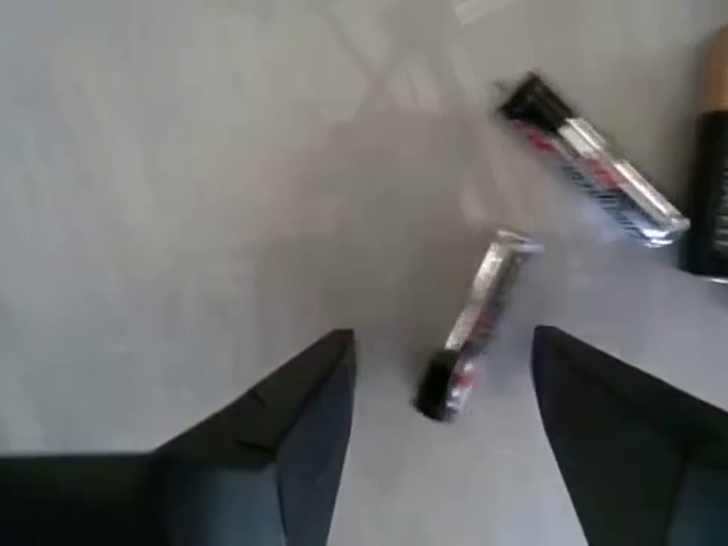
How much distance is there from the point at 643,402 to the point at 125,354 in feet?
0.33

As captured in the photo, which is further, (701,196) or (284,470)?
(701,196)

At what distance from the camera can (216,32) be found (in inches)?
3.75

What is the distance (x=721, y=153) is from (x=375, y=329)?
74 mm

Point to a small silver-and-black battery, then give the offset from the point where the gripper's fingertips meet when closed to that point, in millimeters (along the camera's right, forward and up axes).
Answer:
(467, 329), offset (4, -4, 6)

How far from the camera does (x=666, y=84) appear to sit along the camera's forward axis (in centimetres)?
9.3

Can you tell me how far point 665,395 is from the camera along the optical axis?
7.0cm

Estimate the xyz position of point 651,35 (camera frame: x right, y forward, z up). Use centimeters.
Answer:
(5.6, 9.1, 4.6)

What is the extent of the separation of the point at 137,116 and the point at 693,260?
0.11m

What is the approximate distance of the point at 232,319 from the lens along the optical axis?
0.348 feet

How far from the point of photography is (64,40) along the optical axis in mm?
97

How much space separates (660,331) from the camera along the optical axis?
0.10 metres

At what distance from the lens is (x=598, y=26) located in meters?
0.09

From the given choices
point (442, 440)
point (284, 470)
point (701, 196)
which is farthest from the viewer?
point (442, 440)

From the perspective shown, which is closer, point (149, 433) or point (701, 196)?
point (701, 196)

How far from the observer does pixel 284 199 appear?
0.10 meters

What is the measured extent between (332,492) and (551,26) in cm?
9.6

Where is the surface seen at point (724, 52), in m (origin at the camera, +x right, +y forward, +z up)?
(0.065, 0.084, 0.040)
